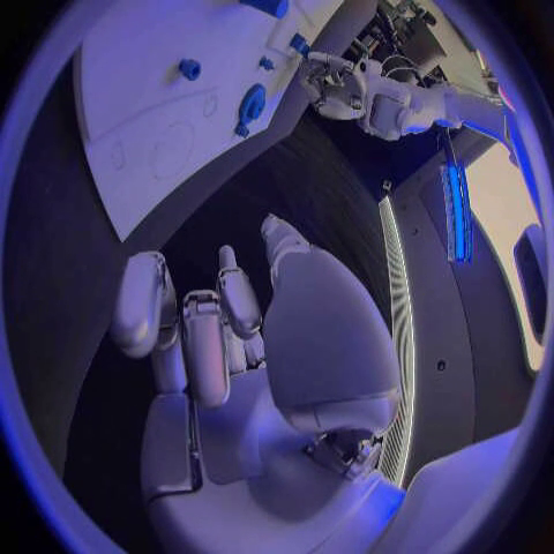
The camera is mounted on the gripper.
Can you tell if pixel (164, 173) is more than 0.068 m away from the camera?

Yep

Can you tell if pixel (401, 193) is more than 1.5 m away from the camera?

Yep

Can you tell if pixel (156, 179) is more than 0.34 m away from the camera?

Nope

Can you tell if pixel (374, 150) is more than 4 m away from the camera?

Nope

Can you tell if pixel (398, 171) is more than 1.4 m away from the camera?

Yep

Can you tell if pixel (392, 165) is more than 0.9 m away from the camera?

Yep

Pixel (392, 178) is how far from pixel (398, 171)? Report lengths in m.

0.17

